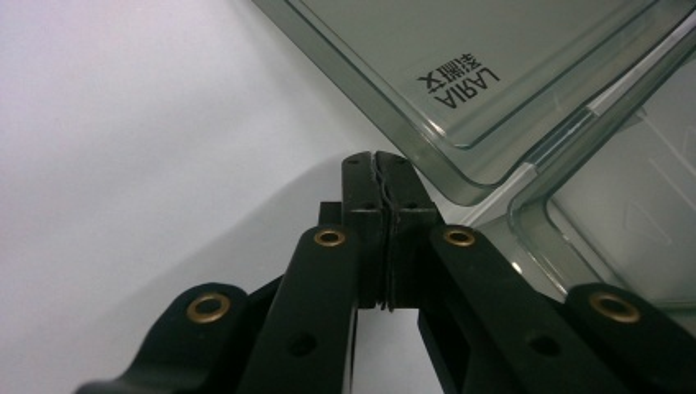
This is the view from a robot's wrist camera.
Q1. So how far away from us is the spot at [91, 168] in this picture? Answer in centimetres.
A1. Somewhere near 9.6 centimetres.

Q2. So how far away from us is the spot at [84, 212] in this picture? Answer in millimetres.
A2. It's about 92 millimetres away.

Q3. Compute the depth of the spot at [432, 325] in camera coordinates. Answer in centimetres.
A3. It's 7.7 centimetres away.

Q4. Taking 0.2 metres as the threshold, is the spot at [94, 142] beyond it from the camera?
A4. Nope.

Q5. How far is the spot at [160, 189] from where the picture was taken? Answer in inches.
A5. I'd say 3.9 inches.

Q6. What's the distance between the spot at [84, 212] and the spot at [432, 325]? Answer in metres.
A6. Close to 0.091 metres.

